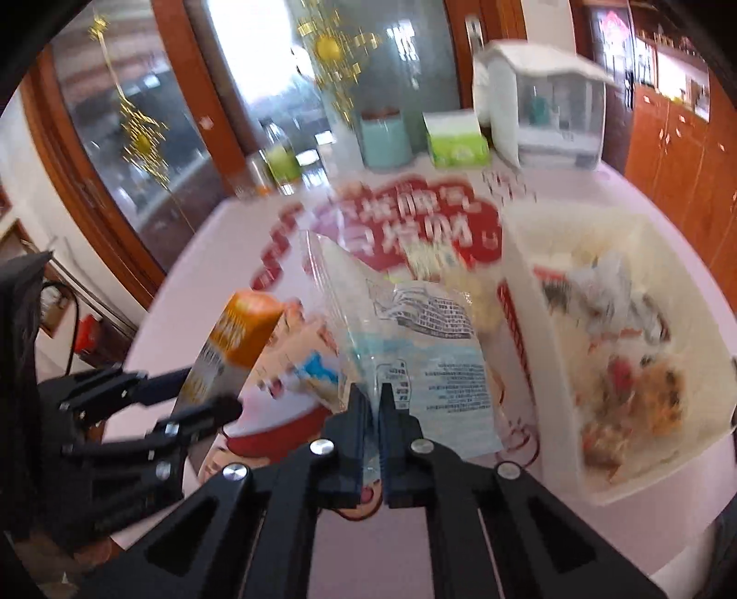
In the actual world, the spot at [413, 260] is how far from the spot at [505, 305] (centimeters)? around 12.8 cm
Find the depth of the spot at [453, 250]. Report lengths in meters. around 0.352 m
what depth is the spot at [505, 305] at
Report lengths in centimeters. around 29.5 cm
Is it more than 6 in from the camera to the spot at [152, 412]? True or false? true
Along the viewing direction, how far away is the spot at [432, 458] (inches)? around 2.9 in
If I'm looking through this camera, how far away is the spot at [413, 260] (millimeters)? around 349 mm
